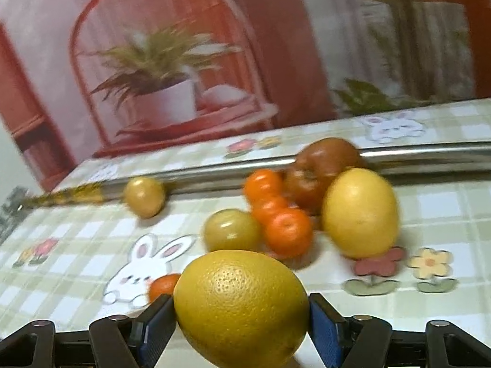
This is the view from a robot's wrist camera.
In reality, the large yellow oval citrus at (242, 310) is 5.2 cm wide.
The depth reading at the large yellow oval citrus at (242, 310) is 11.8 cm.
